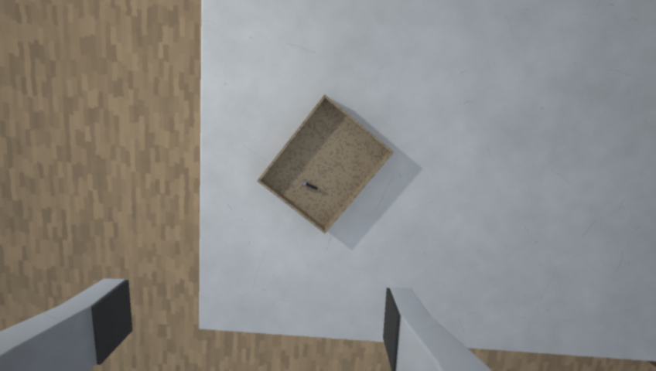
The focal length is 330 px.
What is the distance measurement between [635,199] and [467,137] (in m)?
0.231

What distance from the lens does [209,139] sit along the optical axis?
409 millimetres

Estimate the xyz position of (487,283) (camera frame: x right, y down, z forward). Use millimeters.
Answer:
(212, 130, 442)

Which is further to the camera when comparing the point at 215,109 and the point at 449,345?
the point at 215,109

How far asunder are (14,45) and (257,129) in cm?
121.6

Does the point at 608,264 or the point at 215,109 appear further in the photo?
the point at 608,264

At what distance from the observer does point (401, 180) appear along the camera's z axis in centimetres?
41.7

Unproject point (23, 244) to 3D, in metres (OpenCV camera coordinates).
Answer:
(-1.102, 0.214, 1.203)

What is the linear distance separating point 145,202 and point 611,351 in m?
1.271

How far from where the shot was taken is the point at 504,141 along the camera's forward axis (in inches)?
16.08

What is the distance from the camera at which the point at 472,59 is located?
39.1 cm

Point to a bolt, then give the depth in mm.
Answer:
[309,185], 409 mm

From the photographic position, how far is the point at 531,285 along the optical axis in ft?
1.450

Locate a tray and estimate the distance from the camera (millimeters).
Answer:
[325,165], 411 millimeters

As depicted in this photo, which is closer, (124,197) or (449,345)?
(449,345)

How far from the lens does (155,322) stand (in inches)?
49.45

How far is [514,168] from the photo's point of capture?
41.4 cm

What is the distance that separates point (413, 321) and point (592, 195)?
43.4cm

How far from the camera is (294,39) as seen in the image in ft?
1.274
